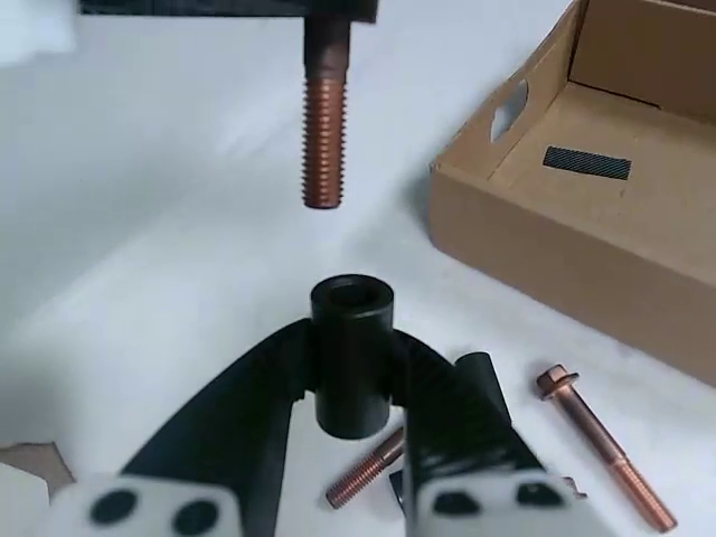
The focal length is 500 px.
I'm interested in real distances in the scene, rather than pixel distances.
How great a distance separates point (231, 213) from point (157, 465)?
26.4cm

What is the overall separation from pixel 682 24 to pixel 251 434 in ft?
1.14

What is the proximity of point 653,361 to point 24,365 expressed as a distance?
0.33 meters

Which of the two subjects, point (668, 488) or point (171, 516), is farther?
point (668, 488)

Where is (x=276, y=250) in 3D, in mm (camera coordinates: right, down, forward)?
(-56, -12, 311)

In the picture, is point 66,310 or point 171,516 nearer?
point 171,516

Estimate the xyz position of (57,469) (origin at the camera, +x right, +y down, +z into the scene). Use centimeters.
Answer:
(-14.8, 9.6, 24.1)

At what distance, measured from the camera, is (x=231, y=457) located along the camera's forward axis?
8.7 centimetres

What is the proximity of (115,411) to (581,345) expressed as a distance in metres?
0.24

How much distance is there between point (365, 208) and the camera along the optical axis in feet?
1.06

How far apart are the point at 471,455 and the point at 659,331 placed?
0.19m

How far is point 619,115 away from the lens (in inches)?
13.67

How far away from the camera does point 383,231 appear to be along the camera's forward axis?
311 mm

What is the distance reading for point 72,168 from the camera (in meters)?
0.37

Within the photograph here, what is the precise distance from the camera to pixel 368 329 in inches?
4.82

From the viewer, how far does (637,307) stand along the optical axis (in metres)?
0.23

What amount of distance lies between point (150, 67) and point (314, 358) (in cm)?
40.2

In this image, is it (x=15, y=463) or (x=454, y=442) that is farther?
(x=15, y=463)

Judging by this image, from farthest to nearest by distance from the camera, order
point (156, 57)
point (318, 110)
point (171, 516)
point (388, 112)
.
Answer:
1. point (156, 57)
2. point (388, 112)
3. point (318, 110)
4. point (171, 516)

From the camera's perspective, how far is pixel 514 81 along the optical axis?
29.2cm

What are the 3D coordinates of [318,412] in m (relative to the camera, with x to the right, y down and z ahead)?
(-0.014, 0.040, 0.140)

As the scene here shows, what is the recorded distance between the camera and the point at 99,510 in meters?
0.07

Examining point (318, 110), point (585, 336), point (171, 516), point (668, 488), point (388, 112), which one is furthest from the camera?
point (388, 112)
